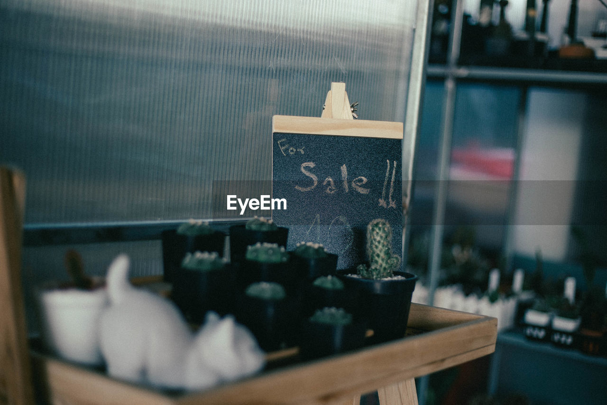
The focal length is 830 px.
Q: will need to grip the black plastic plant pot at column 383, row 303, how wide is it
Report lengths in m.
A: 0.058 m, roughly.
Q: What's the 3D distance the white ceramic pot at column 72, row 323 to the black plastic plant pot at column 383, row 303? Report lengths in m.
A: I get 0.266 m.
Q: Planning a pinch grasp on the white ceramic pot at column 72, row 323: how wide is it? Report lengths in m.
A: Somewhere near 0.056 m.
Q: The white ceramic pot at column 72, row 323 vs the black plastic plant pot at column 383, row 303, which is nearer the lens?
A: Pretty sure it's the white ceramic pot.
